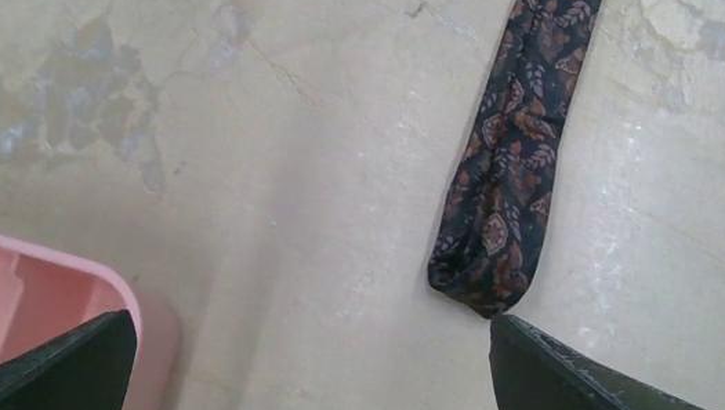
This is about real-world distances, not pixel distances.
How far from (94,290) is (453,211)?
19.5 cm

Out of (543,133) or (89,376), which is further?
(543,133)

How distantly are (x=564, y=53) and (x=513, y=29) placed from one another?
0.031 meters

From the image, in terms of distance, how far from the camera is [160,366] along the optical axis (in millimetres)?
280

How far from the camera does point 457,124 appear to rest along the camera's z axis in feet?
1.098

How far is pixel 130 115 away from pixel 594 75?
0.863ft

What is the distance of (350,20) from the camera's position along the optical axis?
34.9 cm

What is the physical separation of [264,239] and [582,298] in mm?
170

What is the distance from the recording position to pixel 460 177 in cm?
32.1

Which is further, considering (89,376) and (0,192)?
(0,192)

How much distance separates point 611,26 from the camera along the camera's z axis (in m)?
0.347

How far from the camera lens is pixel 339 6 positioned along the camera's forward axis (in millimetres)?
351

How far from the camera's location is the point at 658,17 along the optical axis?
0.348 m

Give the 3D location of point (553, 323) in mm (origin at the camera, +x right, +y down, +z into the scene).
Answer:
(99, 62, 311)

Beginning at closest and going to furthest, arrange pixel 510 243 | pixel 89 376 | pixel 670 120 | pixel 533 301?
pixel 89 376 → pixel 510 243 → pixel 533 301 → pixel 670 120

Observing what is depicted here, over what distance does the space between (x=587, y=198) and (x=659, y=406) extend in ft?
0.816

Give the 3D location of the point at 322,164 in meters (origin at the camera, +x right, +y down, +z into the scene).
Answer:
(-0.022, -0.022, 0.330)

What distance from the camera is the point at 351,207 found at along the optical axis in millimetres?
325

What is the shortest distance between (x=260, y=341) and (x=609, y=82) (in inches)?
9.41

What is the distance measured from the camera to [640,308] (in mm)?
312

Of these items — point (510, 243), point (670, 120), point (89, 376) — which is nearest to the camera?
point (89, 376)

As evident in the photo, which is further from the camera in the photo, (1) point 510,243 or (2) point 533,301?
(2) point 533,301

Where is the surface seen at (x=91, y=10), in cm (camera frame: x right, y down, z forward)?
(-16.1, -11.6, 35.2)
